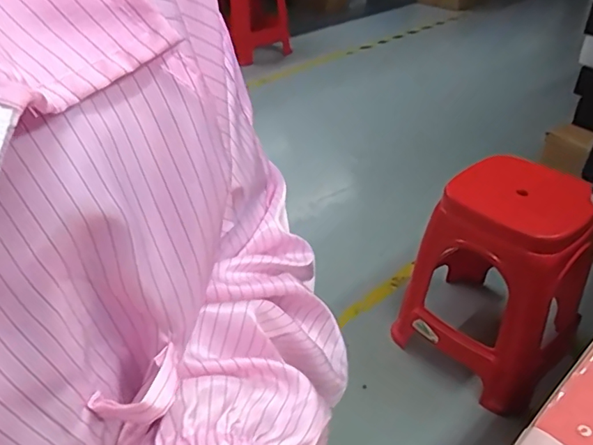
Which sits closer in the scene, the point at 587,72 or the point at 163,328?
the point at 163,328

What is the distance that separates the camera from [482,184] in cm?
109.2

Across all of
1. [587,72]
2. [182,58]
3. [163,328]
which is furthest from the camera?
[587,72]

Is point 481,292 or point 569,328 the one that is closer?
point 569,328

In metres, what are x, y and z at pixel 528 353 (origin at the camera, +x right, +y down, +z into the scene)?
(0.468, 0.265, 1.051)

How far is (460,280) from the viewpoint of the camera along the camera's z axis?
4.952ft

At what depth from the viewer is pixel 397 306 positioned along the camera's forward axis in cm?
135.6

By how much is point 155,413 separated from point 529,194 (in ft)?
3.413

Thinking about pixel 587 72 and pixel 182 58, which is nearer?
pixel 182 58

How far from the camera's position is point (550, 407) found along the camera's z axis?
27.1 centimetres

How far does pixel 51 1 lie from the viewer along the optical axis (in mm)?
139

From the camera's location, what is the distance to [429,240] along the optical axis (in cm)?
118.7

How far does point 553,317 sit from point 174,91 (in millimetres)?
1392

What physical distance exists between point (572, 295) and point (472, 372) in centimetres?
31.7

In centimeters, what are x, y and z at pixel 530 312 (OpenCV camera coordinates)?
(46.7, 18.0, 104.0)

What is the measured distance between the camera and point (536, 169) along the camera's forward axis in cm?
118.7

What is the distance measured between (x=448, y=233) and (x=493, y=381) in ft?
1.102

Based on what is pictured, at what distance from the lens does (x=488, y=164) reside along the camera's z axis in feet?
3.842

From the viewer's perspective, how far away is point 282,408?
0.661 ft

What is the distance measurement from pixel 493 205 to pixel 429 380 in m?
0.487

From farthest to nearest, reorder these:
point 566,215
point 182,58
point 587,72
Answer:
point 587,72, point 566,215, point 182,58

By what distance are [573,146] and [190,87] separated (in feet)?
5.589

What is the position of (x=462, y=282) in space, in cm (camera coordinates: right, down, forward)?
(47.9, 17.2, 150.8)
